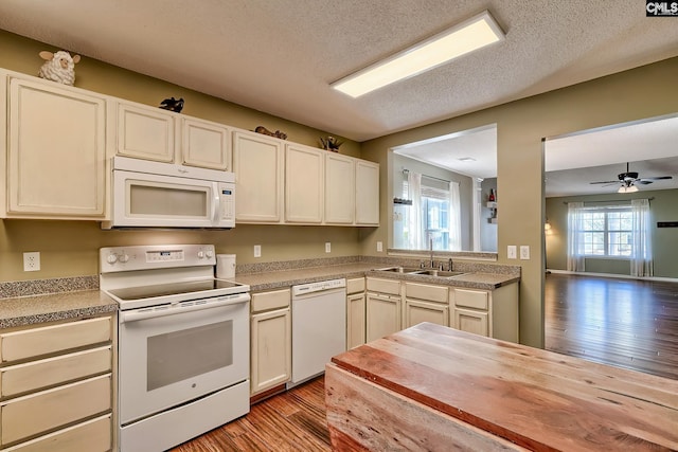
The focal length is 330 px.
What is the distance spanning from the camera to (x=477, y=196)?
732 centimetres

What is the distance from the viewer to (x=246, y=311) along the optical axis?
2451 mm

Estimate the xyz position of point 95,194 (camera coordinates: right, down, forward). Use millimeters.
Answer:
(-1550, -203, 2100)

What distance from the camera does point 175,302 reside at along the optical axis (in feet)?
6.81

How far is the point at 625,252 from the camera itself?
32.2ft

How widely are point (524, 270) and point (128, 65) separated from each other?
12.0 ft

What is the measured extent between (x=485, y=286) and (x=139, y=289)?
2572 millimetres

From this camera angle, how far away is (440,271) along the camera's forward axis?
11.5 ft

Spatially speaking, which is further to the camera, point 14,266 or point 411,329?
point 14,266

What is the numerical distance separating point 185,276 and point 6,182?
1222 millimetres

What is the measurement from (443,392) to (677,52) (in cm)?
288

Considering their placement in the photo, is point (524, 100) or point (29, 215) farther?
point (524, 100)

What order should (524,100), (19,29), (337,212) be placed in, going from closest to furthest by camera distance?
1. (19,29)
2. (524,100)
3. (337,212)

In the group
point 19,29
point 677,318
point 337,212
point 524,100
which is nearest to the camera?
point 19,29

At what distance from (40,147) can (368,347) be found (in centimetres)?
216

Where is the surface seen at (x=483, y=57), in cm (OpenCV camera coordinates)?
(100, -117, 228)

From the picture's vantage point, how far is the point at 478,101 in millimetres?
3039

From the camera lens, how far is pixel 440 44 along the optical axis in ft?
6.89

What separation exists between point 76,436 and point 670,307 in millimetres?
8486

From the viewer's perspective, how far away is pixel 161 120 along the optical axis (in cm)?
236

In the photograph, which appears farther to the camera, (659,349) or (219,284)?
(659,349)

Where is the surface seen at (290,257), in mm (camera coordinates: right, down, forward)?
(-524, 345, 3578)

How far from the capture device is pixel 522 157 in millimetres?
3016
